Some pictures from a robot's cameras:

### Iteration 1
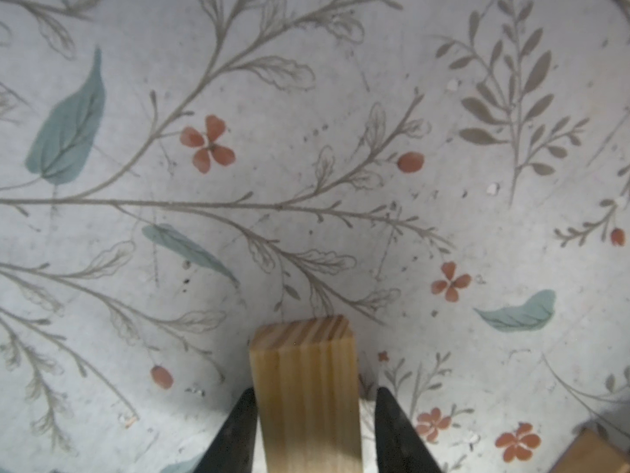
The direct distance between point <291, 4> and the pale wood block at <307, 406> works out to 4.0 in.
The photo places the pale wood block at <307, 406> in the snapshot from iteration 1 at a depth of 3.2 in.
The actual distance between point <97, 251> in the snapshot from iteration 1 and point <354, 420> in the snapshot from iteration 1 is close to 3.4 in.

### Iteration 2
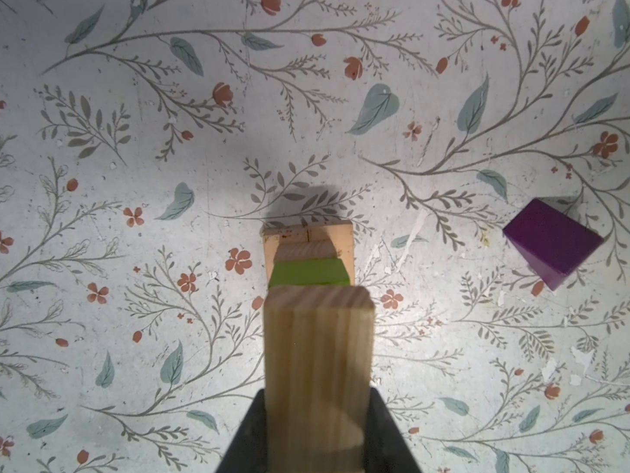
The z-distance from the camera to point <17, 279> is 7.3 in.
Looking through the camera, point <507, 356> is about 8.3 in away.
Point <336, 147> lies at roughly 7.1 in from the camera.
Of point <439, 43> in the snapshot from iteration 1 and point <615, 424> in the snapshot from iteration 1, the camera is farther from point <615, 424> in the snapshot from iteration 1.
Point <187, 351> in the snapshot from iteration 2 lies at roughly 7.9 in from the camera.
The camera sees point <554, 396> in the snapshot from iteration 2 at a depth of 8.6 in.
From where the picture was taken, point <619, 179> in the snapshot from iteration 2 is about 7.5 in away.
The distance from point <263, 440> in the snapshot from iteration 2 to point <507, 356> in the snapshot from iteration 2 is 8.1 in.
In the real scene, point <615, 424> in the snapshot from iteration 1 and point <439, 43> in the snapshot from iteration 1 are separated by 5.7 in, point to point.
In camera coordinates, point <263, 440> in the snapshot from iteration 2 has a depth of 3.1 in.
